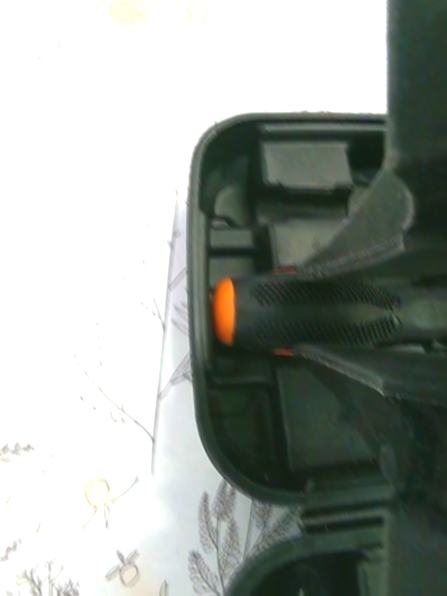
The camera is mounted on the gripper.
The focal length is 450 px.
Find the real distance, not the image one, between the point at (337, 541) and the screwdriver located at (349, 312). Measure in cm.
6.7
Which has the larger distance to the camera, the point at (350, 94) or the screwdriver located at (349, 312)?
point at (350, 94)
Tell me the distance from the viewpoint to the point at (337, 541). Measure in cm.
12.5
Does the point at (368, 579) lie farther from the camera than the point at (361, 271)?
Yep
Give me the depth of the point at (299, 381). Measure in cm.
14.0
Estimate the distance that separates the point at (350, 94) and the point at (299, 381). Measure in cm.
16.8
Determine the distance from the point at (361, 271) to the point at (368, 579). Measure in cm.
9.0
